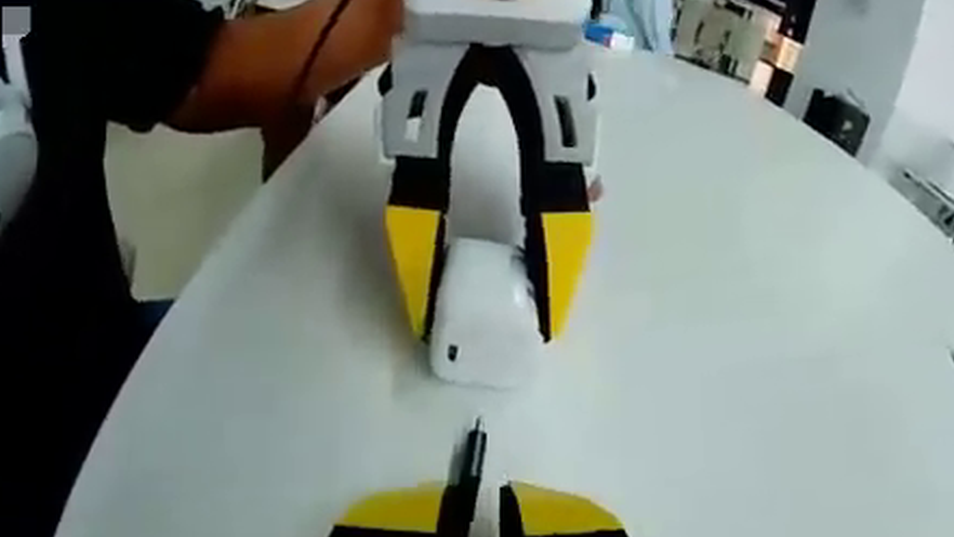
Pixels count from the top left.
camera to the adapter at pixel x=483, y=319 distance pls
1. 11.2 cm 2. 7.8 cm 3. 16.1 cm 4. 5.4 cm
3
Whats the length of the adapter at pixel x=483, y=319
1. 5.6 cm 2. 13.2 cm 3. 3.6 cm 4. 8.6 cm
1
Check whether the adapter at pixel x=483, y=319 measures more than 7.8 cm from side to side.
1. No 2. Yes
1
